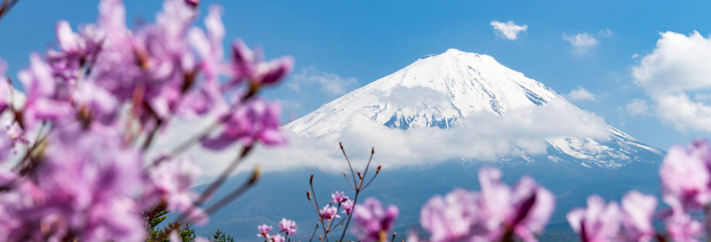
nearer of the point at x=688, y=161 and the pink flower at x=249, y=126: pink flower at x=249, y=126
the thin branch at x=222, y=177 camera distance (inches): 11.1
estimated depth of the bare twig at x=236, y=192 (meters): 0.290
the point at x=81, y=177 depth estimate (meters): 0.188
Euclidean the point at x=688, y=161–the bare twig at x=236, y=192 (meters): 0.295
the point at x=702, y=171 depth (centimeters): 31.4
